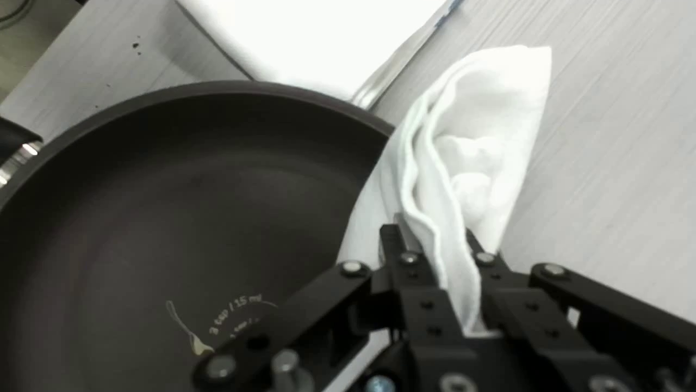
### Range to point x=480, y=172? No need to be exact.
17 cm

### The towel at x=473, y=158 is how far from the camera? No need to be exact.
16 cm

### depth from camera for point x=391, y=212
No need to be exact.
16 cm

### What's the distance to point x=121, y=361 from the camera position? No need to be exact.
27 cm

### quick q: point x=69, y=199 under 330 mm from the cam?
yes

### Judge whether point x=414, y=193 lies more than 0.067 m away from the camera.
yes

